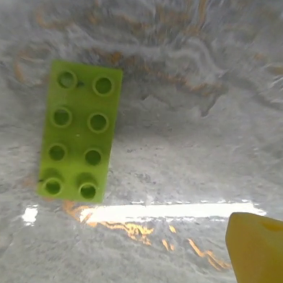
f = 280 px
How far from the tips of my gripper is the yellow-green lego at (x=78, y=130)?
0.047 metres
